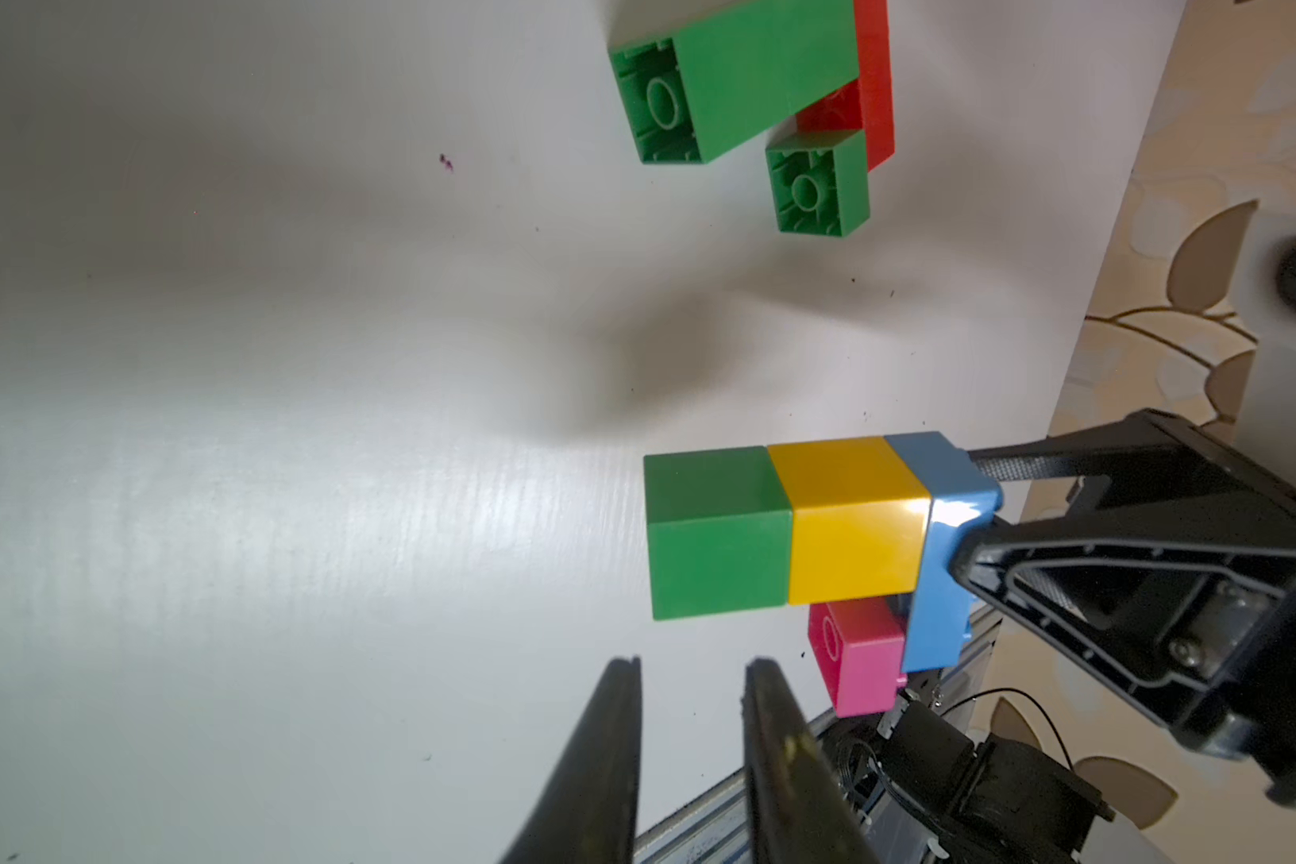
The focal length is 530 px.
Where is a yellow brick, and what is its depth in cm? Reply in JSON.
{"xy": [858, 495], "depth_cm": 14.0}
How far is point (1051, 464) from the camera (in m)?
0.180
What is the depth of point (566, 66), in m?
0.148
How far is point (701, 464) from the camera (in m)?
0.151
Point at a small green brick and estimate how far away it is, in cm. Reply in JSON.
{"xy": [815, 163], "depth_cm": 19.7}
